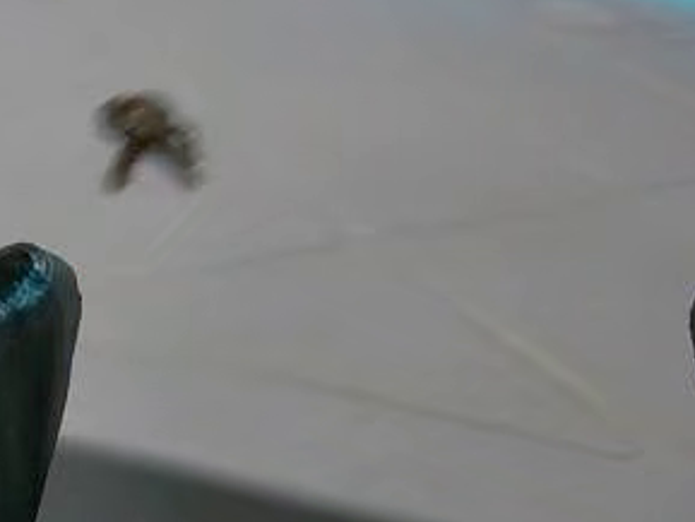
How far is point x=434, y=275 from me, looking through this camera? The distance between the lens and point x=434, y=275 is 26.7 centimeters.
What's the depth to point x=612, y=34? The photo places point x=612, y=34 at a depth of 51.1 centimeters.
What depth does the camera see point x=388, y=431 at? The estimated depth of point x=388, y=431 from the camera is 21.0 centimeters.
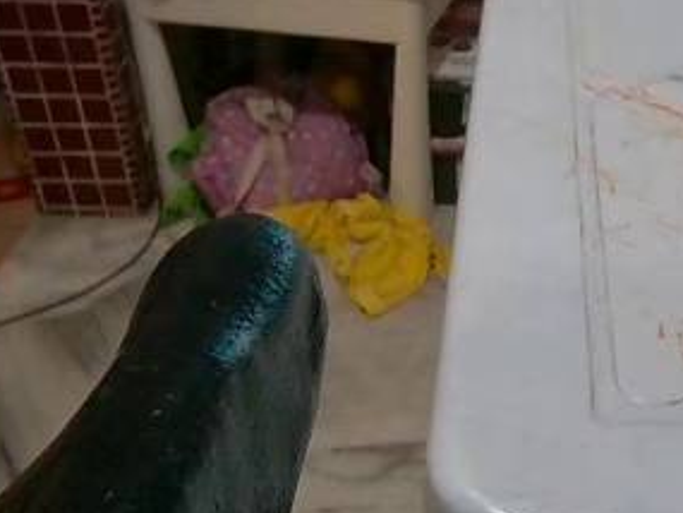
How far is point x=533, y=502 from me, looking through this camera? The distance between the lens and point x=533, y=502 is 16.6 centimeters.
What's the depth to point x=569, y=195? The photo places point x=569, y=195 at a depth of 24.6 centimeters.
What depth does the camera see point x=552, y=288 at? The estimated depth of point x=552, y=288 from the camera is 21.4 centimeters.
